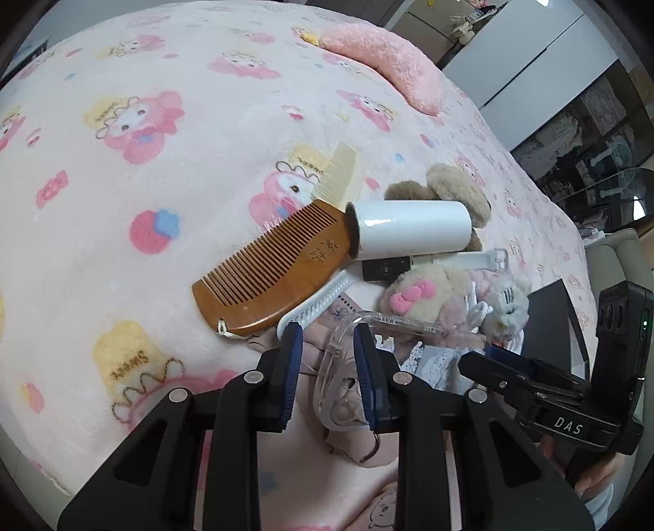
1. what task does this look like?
Picking up or sorting items piled on a bed
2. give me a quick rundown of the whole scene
A pile of small personal items, including combs, a white cylinder, fluffy plush-like pieces and a clear plastic container, sits on a pale pink bedspread with cartoon prints. A black gripper reaches in from the bottom, and another black device marked DAS is at the right with part of a hand below it. White cabinets and a greenish chair are in the background.
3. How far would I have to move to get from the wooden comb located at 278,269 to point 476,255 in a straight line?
roughly 159 mm
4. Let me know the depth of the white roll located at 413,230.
roughly 162 mm
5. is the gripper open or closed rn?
It's open, with a clear gap between the two jaws.
